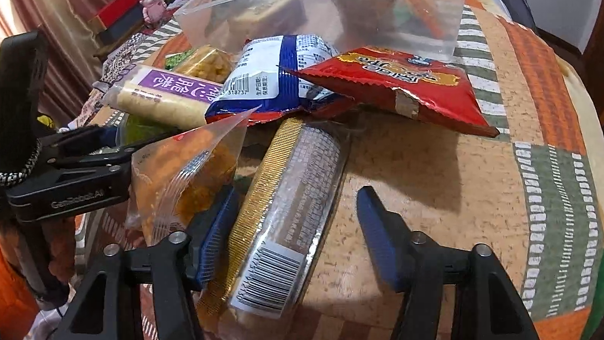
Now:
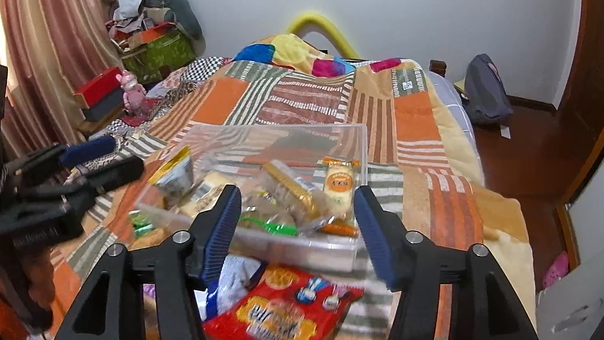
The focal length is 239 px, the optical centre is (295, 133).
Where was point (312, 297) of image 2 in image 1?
[427, 63]
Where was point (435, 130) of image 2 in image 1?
[479, 5]
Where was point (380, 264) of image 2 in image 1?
on the gripper
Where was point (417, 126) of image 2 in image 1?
hidden
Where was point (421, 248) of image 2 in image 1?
on the gripper
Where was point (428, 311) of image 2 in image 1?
on the gripper
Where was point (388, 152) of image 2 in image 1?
hidden
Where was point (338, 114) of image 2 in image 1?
out of view
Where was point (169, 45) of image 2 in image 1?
out of view
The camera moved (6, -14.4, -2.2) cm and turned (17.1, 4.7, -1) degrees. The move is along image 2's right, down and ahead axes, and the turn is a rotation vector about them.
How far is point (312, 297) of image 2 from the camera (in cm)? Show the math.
Same point in image 1: (427, 63)
Lens distortion: too large to triangulate
Estimated depth ~ 17.2 cm
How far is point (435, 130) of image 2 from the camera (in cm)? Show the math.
Same point in image 1: (479, 5)
Lens distortion: too large to triangulate
Estimated depth ~ 45.2 cm
